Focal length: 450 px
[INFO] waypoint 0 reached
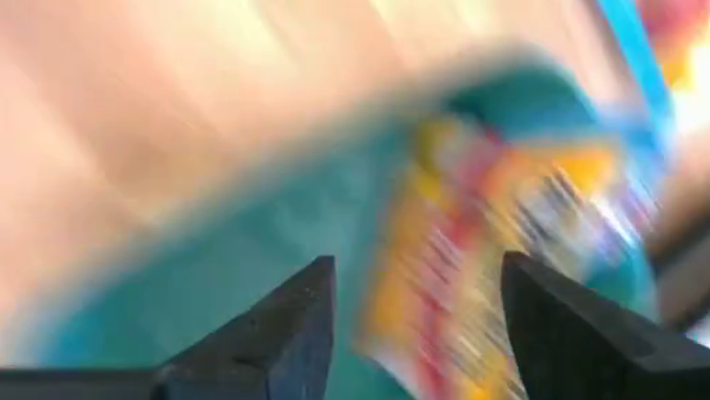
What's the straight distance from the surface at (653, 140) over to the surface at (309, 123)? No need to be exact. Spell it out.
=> Twenty-one centimetres
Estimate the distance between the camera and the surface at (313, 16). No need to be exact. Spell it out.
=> Twenty centimetres
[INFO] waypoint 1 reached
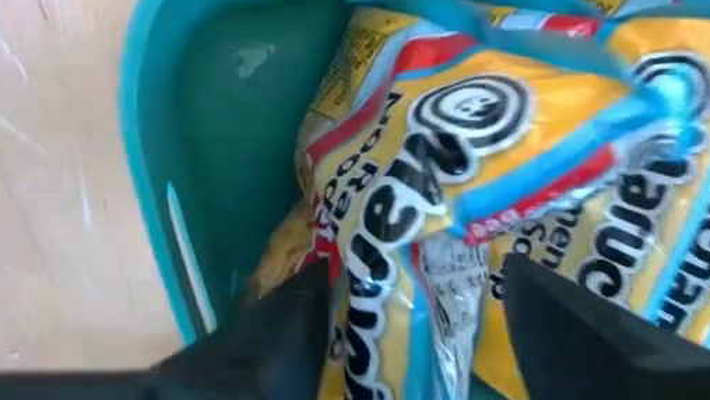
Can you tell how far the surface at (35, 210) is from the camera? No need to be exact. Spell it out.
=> Fifteen centimetres
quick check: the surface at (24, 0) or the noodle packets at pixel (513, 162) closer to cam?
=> The noodle packets at pixel (513, 162)
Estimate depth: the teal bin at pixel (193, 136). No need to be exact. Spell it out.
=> Sixteen centimetres
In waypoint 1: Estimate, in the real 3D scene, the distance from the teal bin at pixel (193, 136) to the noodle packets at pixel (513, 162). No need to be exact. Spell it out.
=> Twelve centimetres
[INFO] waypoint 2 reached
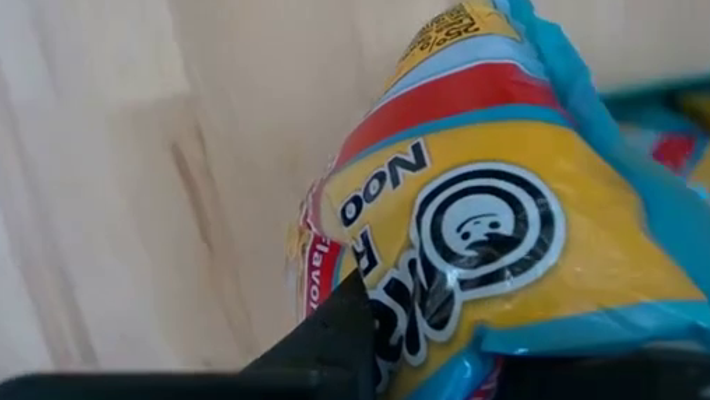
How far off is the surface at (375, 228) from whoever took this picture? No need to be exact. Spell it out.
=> Nine centimetres
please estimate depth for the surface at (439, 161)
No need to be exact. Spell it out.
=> Eight centimetres
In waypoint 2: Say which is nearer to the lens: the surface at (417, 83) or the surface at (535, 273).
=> The surface at (535, 273)
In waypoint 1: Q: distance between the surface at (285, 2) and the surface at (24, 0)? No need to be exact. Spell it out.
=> Eight centimetres
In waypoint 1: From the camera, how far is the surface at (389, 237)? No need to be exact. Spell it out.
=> Eight centimetres
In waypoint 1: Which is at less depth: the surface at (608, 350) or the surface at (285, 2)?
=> The surface at (608, 350)
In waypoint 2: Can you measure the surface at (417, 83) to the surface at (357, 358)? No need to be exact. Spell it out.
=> Six centimetres
